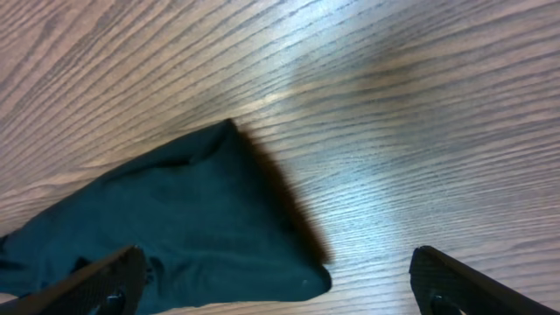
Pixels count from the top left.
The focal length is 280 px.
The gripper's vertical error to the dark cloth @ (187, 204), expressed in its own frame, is 6 centimeters down.
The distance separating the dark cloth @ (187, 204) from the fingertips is 16 centimeters.
